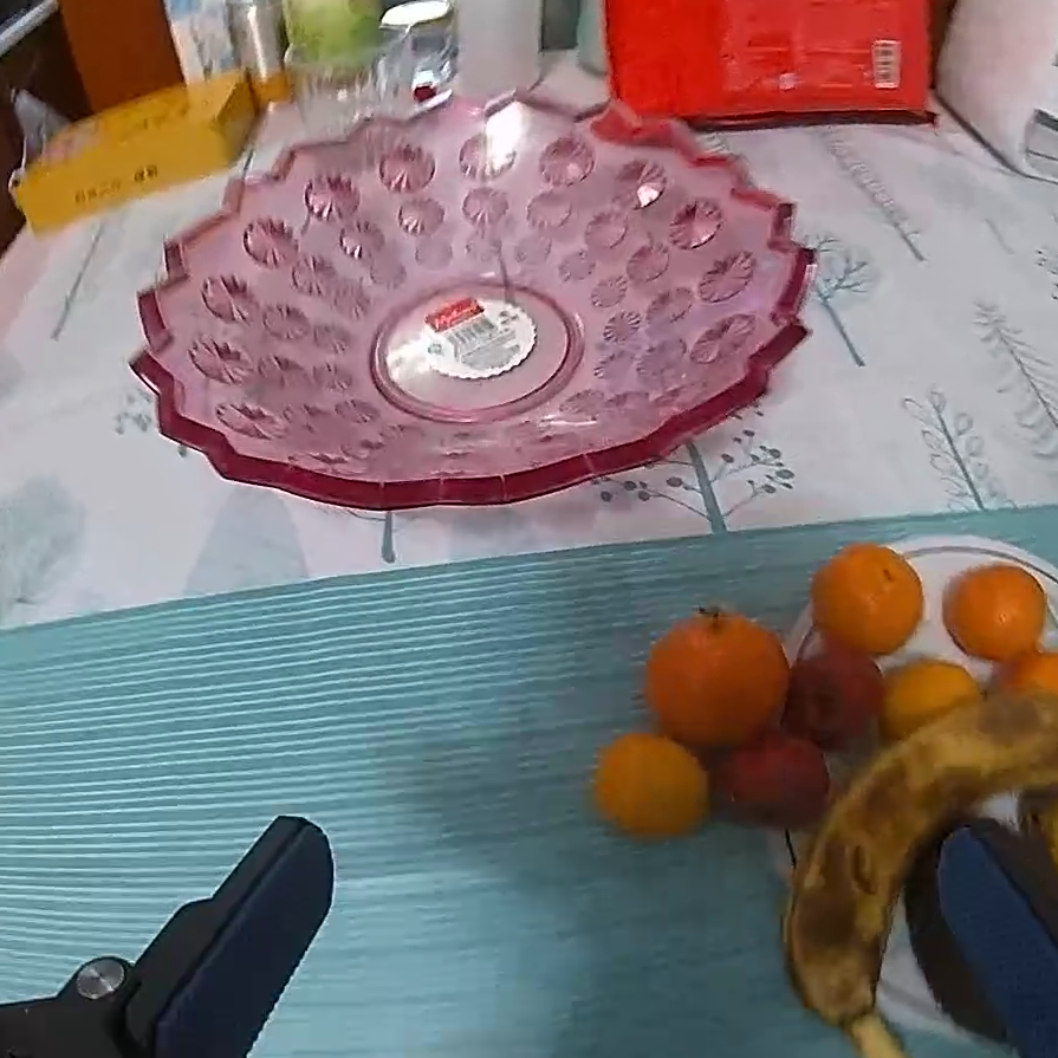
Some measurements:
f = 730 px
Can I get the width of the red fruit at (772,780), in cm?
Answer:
3.6 centimetres
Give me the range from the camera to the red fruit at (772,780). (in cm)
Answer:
21.5 centimetres
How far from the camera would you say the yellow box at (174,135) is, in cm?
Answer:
34.4 centimetres
